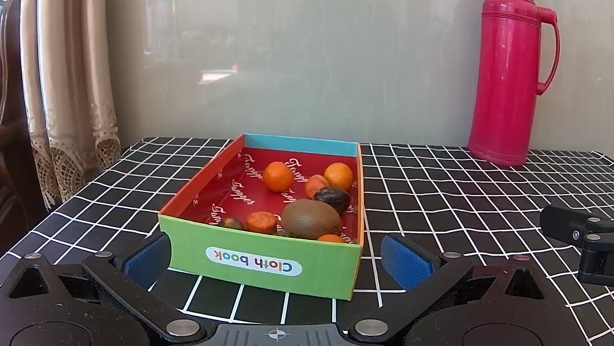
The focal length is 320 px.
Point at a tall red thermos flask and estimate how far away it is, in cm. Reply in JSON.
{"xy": [510, 86], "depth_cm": 45.8}
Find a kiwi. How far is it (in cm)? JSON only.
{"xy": [304, 218], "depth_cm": 28.7}
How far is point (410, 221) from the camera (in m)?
0.35
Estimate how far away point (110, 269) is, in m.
0.08
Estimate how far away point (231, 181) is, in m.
0.43
